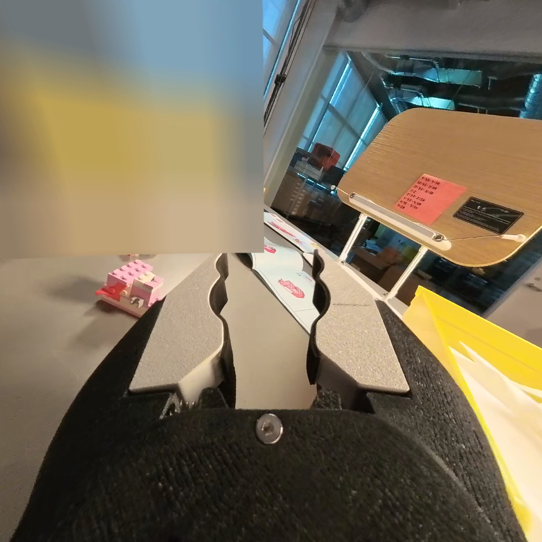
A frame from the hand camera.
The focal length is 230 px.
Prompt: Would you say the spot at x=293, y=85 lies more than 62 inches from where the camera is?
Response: yep

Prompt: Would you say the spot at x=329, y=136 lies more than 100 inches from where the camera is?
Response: yep

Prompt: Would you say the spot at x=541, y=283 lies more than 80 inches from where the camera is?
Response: yep

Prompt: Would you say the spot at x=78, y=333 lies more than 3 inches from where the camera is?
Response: yep

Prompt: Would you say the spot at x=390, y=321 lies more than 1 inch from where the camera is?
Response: yep

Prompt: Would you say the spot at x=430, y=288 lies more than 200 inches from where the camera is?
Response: nope

